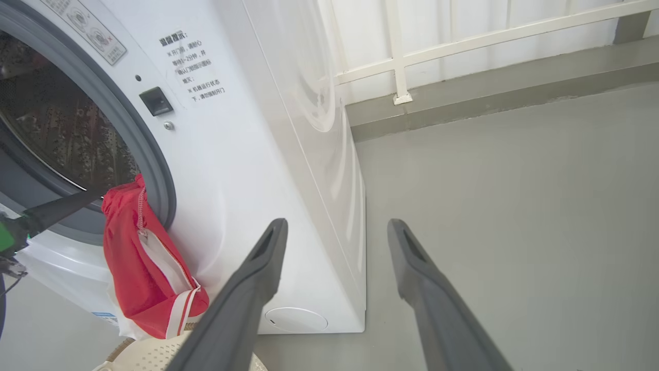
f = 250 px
Input: Compute the depth of the point at <100, 23> in camera coordinates.
Output: 18.3 centimetres.
Input: Depth of the point at <387, 190> from the viewer?
Output: 74.0 centimetres.
Input: Figure out whether the point at <202, 17> or the point at <273, 172> is nearer the camera.
Output: The point at <202, 17>.
